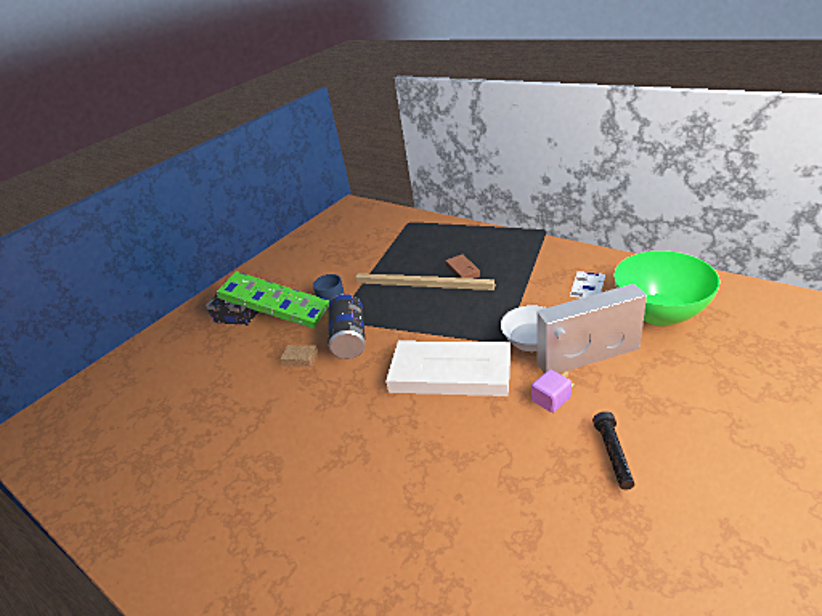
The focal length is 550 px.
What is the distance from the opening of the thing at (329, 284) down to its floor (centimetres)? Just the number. 3
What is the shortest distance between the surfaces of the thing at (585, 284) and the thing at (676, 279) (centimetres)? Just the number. 5
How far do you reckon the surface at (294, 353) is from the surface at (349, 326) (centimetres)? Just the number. 12
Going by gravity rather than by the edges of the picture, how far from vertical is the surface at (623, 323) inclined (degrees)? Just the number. 1
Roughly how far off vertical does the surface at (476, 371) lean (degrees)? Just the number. 83
